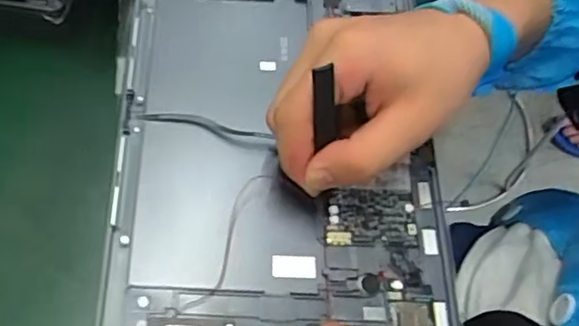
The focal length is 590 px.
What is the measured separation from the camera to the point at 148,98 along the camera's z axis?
1.043ft

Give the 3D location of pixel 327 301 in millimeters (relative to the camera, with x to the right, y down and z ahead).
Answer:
(18, 66, 285)

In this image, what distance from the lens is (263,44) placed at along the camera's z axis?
1.137ft

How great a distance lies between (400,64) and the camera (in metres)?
0.269

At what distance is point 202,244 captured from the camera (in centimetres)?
29.0

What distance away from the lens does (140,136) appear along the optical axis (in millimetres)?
306

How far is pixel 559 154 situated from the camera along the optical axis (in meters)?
1.161

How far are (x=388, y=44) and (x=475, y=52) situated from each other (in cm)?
4.9

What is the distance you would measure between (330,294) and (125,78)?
0.161 metres

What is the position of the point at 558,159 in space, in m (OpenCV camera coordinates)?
(0.499, -0.007, 1.168)

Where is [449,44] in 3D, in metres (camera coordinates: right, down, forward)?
(0.074, -0.055, 0.284)

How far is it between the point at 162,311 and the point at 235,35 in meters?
0.165

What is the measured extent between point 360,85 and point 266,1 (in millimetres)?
119

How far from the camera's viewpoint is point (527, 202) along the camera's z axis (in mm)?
512

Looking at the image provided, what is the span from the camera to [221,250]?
289mm

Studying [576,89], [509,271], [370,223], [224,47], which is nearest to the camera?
[370,223]

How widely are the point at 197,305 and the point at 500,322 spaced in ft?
0.723

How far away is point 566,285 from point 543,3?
0.165 meters

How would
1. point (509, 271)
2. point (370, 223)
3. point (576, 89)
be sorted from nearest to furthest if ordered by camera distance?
point (370, 223) → point (576, 89) → point (509, 271)

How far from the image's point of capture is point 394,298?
28.9 cm

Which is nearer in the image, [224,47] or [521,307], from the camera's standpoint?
[224,47]

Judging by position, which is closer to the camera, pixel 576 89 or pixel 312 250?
pixel 312 250
